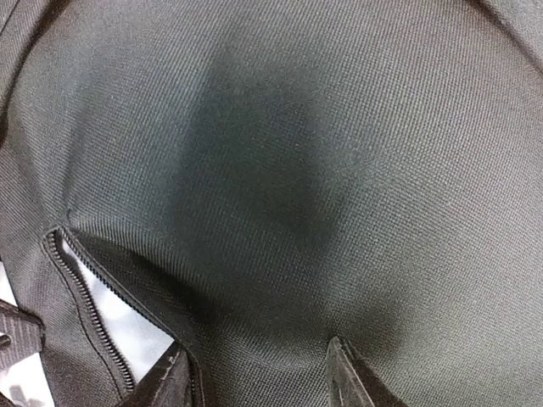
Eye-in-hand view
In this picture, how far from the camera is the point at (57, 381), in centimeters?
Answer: It's about 9.7 centimeters away.
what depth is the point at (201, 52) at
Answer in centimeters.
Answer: 9.0 centimeters from the camera.
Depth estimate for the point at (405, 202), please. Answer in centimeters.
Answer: Roughly 8.7 centimeters from the viewpoint.
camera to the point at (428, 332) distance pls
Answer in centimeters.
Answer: About 8.8 centimeters.
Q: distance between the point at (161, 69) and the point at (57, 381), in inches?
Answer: Straight line: 5.8 inches.
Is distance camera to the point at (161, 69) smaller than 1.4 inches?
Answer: No
